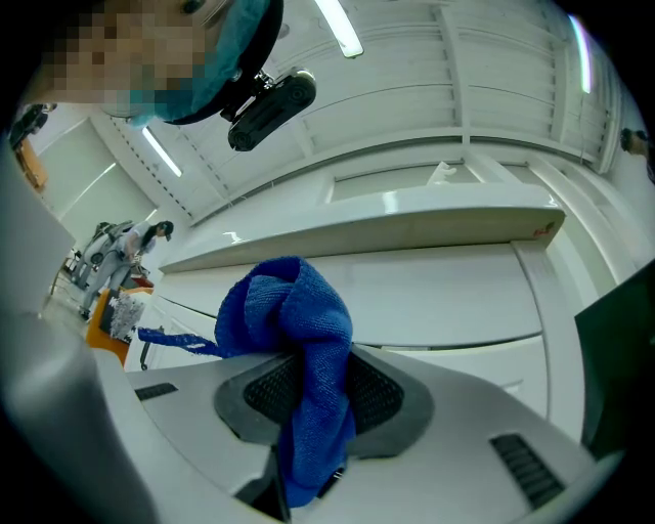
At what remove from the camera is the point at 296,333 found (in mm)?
83

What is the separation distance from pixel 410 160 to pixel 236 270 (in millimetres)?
2153

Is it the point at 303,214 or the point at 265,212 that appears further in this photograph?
the point at 265,212

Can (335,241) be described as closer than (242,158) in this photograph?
Yes

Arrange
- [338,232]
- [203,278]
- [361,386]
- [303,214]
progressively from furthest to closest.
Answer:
[203,278] → [303,214] → [338,232] → [361,386]

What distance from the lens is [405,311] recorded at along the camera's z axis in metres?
0.115

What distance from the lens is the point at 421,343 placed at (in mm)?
97

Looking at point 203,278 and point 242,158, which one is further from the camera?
point 242,158

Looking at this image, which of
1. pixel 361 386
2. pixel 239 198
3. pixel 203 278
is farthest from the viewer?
pixel 239 198

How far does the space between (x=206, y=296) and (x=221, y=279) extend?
43mm

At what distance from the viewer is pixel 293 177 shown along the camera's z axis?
2.141 m

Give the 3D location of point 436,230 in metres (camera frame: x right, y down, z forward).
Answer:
(0.102, -0.035, 0.124)

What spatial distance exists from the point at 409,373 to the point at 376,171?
2.140 metres

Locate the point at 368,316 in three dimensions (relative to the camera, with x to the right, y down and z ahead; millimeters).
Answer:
(36, 41, 124)

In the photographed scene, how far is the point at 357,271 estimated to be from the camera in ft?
0.508

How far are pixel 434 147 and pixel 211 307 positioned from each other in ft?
7.642

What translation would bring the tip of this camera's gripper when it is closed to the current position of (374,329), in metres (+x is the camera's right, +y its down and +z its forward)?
(0.045, -0.004, 0.010)

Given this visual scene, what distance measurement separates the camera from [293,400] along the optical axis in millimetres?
78

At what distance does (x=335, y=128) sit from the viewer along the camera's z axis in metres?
1.574

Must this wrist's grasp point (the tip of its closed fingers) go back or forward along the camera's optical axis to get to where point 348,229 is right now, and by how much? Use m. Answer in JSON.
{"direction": "forward", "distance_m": 0.042}

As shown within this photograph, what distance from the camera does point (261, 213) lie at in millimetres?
1700

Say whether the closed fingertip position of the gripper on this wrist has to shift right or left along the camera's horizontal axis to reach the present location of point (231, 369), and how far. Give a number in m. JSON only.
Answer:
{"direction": "left", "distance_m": 0.035}

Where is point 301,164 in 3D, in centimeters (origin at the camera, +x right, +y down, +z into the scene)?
(-35.7, -148.7, 195.0)

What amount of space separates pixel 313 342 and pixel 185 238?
4.640 metres

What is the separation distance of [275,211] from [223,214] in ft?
5.984

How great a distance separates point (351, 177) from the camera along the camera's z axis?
5.841 feet

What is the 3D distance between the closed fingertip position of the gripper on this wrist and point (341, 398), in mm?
43
